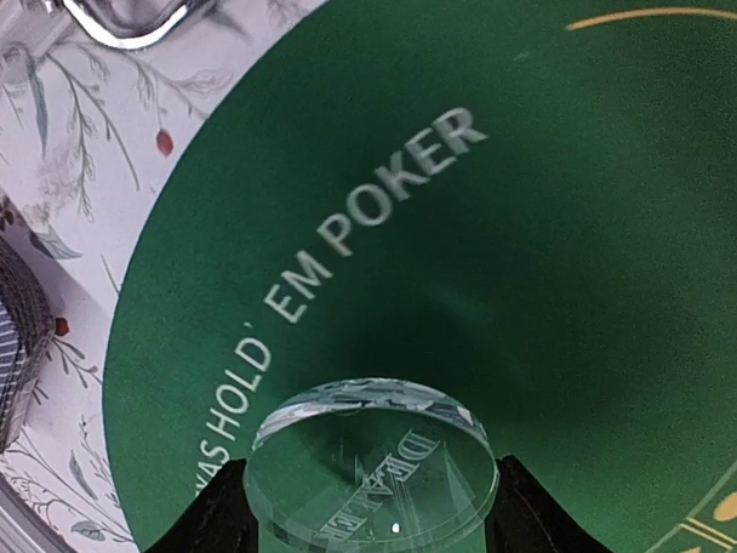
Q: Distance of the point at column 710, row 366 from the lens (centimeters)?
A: 9.7 cm from the camera.
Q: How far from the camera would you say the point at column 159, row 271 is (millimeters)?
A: Maybe 113 mm.
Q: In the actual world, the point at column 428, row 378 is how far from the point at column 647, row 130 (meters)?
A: Estimated: 0.090 m.
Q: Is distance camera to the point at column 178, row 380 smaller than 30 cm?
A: Yes
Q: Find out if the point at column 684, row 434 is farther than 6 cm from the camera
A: Yes
